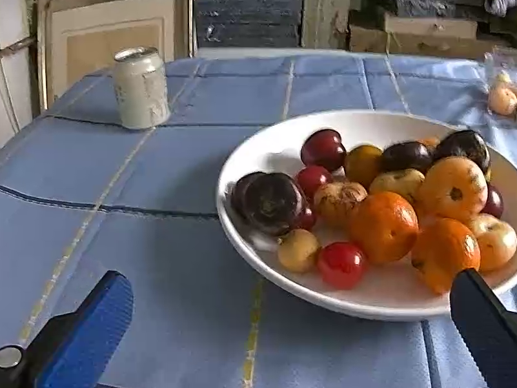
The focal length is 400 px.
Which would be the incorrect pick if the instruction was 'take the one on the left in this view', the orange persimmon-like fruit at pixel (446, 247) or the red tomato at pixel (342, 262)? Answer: the orange persimmon-like fruit
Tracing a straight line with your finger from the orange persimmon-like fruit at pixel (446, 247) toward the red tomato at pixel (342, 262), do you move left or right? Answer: left
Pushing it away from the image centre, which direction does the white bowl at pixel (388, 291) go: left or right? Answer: right
